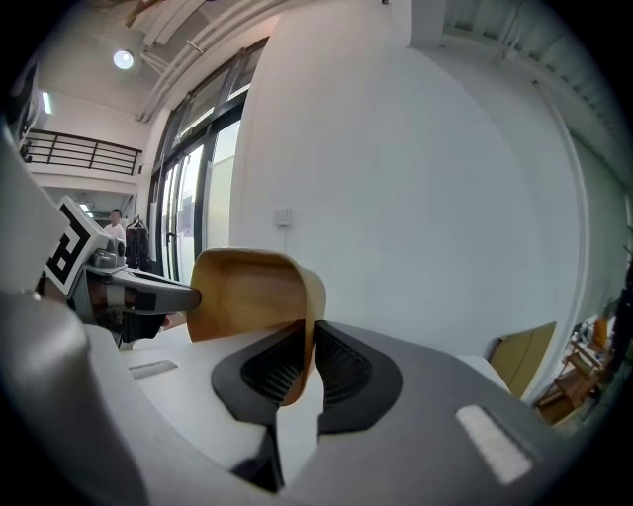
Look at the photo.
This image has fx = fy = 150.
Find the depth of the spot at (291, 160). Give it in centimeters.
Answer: 65cm.
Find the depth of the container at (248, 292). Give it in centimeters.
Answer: 15cm.
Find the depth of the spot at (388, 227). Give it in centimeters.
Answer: 54cm.
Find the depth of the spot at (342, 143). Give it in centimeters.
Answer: 57cm.
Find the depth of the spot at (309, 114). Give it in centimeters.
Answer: 60cm.
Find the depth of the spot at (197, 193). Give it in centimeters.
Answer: 135cm.
